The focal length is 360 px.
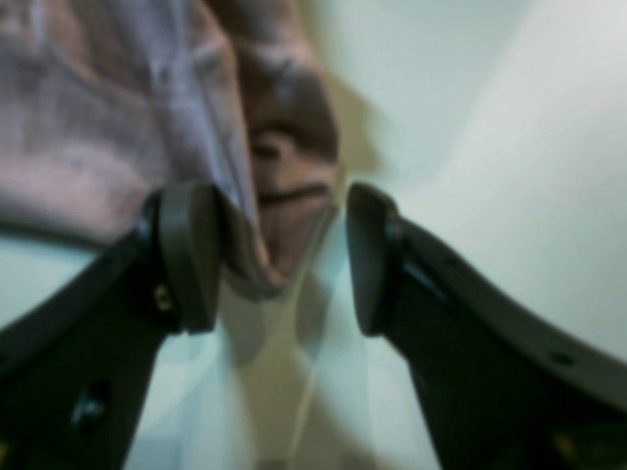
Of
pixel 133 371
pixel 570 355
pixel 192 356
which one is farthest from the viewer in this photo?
pixel 192 356

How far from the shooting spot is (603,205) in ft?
0.457

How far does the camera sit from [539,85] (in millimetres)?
141

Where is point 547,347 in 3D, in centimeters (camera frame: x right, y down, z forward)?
(3.5, 1.7, 5.8)

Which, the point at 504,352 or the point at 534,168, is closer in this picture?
the point at 504,352

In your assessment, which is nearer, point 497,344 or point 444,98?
point 497,344

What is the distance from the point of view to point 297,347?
123 millimetres

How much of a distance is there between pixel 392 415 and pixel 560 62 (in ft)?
0.470

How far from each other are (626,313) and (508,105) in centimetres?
8.5

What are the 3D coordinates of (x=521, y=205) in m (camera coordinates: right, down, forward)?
(0.073, -0.010, 0.135)

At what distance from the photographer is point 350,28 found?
13.3 centimetres

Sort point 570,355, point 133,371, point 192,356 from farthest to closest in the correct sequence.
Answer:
1. point 192,356
2. point 133,371
3. point 570,355

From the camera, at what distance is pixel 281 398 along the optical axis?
121 millimetres

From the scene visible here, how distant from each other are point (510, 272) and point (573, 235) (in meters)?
0.028

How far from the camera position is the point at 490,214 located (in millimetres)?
133

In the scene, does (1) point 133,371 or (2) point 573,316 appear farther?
(2) point 573,316

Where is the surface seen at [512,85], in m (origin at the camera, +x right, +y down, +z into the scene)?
(0.073, -0.055, 0.139)

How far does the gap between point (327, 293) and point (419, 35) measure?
0.101 m

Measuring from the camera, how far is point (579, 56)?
14.4 centimetres

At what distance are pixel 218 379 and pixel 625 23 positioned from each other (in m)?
0.203

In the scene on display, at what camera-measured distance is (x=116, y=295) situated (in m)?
0.071

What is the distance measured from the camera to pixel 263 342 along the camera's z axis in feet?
0.399
